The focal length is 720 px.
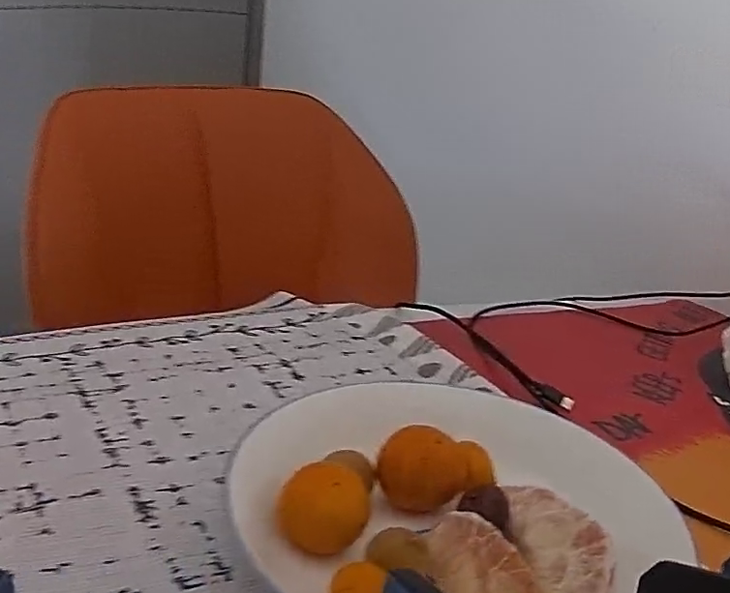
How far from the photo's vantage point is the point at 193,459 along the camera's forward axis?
1.138 ft

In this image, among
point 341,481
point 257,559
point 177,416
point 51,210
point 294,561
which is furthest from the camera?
point 51,210

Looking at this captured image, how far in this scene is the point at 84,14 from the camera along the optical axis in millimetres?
1485

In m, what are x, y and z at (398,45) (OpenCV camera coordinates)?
(0.080, -0.478, 1.328)

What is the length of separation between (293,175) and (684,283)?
1.693 ft

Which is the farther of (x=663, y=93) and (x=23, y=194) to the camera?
(x=23, y=194)

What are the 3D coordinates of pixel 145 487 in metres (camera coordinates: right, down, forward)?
(-0.101, 0.088, 0.318)

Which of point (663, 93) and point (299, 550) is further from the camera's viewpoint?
point (663, 93)

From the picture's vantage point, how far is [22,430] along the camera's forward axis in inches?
13.50

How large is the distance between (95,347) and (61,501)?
181 millimetres

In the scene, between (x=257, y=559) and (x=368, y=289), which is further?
(x=368, y=289)

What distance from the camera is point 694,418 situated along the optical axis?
512 millimetres

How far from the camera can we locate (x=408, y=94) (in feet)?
4.340

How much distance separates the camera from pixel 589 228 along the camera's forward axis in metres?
1.017

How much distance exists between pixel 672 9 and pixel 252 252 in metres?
0.638

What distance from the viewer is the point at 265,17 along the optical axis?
1724 mm

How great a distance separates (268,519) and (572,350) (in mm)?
388

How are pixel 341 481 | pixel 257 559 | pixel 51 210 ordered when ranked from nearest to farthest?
pixel 257 559 < pixel 341 481 < pixel 51 210

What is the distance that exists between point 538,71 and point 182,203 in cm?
59.9

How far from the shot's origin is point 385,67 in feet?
4.472

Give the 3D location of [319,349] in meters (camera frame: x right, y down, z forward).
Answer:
(-0.030, 0.036, 0.490)

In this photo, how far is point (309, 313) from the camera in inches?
22.06

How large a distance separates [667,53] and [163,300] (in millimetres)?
711
